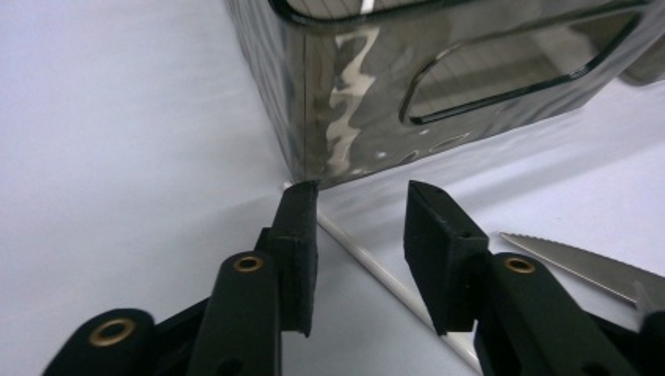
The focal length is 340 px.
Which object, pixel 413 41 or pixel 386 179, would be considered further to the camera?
pixel 386 179

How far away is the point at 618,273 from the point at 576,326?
10.5 cm

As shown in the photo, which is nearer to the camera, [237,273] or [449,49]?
[237,273]

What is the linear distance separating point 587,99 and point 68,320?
231 millimetres

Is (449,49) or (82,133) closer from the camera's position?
(449,49)

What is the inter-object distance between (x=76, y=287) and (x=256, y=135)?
0.087 meters

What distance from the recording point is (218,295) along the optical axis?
0.198 ft

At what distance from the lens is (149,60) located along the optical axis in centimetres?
16.5

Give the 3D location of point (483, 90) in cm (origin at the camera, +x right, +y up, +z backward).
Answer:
(5.2, 3.4, -11.7)

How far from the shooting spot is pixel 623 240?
0.451 ft

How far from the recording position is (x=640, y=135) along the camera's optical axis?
161mm

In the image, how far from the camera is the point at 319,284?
0.124m

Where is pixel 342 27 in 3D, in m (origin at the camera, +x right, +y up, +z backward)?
(0.002, 0.034, -0.072)

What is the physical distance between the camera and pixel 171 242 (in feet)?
0.421

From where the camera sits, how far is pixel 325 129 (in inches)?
4.02

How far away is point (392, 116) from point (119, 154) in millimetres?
115

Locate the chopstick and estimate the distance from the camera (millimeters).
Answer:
[385,278], 126 millimeters

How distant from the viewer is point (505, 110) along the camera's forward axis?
0.135m
